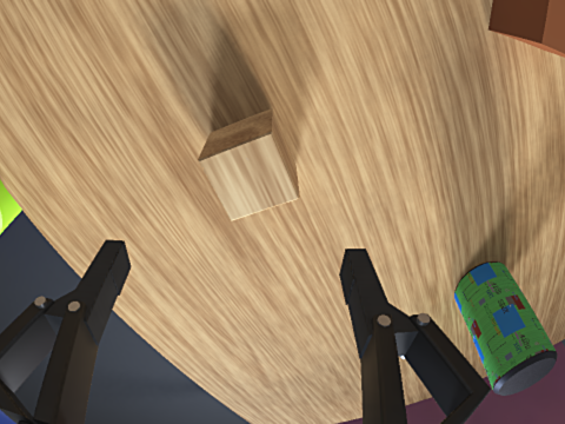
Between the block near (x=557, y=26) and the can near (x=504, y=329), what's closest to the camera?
The block.
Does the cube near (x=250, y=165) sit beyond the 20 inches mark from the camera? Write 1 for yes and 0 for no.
0
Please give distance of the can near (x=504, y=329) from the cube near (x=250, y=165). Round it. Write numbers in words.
Ten inches.
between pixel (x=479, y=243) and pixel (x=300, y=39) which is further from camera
Pixel (x=479, y=243).
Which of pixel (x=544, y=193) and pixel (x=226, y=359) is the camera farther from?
Pixel (x=226, y=359).
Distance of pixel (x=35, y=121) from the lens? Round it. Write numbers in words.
Nine inches.
